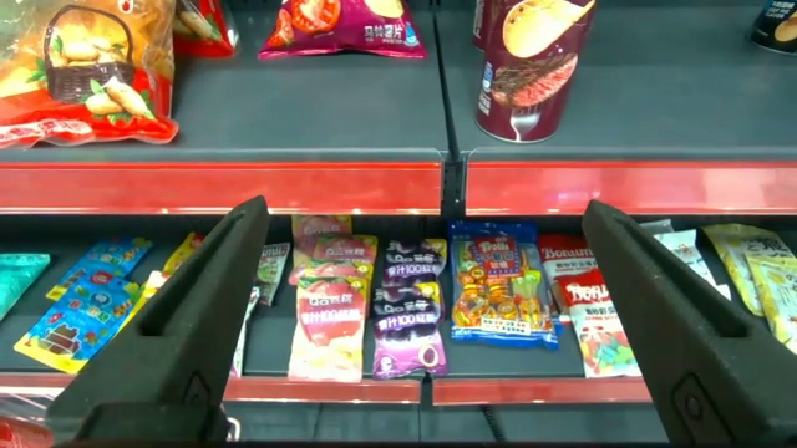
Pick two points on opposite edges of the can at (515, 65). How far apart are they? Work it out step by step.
Physical size ≈ 5.9 cm
Edge pixels: (484, 62), (572, 73)
Apparent size = √((572 − 484)² + (73 − 62)²) = 89 px
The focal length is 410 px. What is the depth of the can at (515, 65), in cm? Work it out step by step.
Distance = focal length × physical size ÷ apparent size = 410 × 5.9 ÷ 89 = 27.2 cm
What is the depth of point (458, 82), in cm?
36.9
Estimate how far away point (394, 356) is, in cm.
61.4
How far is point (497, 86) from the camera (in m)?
0.285
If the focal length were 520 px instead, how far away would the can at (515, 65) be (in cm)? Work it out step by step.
Distance = focal length × physical size ÷ apparent size = 520 × 5.9 ÷ 89 = 34.5 cm
